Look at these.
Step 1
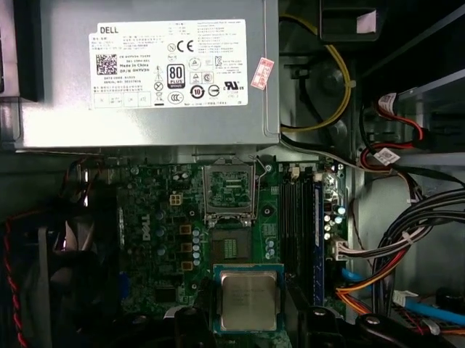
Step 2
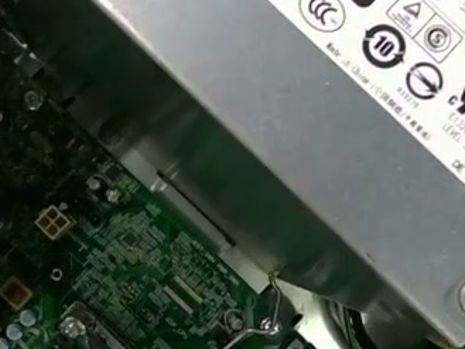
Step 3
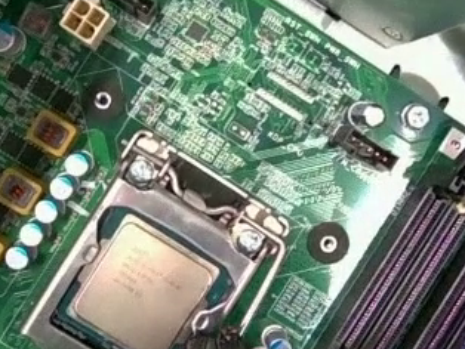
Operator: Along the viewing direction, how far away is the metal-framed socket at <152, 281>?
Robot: 6.4 in.
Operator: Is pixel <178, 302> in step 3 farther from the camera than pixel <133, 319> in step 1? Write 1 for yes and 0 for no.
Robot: 1
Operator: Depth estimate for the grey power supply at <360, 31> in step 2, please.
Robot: 3.6 in.
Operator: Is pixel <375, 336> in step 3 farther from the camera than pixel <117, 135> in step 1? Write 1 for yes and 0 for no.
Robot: 1
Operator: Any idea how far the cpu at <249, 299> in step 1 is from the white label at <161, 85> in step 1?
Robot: 4.7 in.
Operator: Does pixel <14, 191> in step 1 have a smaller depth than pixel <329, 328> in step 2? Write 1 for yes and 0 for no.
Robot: 1
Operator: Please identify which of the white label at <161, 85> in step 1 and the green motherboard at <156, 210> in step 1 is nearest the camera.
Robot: The white label.
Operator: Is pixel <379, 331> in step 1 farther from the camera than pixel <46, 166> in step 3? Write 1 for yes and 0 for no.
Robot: 0
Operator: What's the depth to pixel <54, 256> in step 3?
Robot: 6.3 in.
